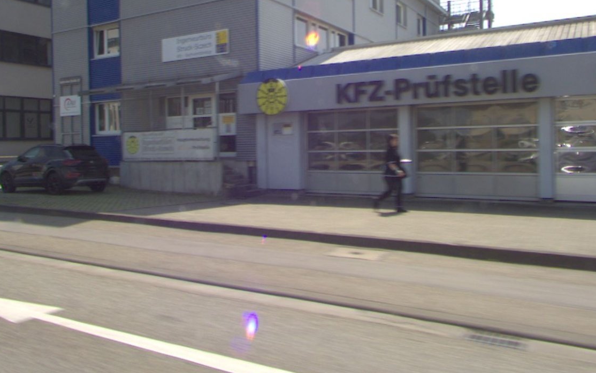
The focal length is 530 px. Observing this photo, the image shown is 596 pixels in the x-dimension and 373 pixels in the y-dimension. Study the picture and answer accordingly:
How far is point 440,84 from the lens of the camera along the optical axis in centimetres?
1351

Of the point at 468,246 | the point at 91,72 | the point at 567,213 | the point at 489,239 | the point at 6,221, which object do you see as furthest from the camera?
the point at 91,72

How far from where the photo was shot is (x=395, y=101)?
46.7 feet

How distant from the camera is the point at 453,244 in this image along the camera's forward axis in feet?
22.4

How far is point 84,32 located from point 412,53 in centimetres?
1310

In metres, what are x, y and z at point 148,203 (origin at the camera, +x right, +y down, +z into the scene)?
(-3.89, 0.43, 13.55)

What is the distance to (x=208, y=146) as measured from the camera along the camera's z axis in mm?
16297

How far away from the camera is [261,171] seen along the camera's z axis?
17063mm

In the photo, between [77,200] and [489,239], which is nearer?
[489,239]

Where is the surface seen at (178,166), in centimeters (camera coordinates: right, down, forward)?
(-387, -61, 1691)

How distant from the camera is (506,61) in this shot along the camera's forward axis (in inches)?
506

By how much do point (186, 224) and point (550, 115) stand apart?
30.1 feet

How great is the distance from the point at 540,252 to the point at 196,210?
757cm

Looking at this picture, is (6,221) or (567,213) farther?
(567,213)

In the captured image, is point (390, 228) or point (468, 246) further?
point (390, 228)

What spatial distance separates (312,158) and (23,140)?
17134mm

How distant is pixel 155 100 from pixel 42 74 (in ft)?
43.0

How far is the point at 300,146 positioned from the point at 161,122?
586 centimetres

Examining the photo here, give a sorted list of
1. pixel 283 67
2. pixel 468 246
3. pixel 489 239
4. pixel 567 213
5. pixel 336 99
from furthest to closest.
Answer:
pixel 283 67
pixel 336 99
pixel 567 213
pixel 489 239
pixel 468 246

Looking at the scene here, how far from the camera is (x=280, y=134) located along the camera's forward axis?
16.7 metres

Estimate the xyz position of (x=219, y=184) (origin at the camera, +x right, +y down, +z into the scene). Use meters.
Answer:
(-2.45, -0.06, 16.16)

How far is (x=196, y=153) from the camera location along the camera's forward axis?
16.6 m

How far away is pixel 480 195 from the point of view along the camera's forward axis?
561 inches
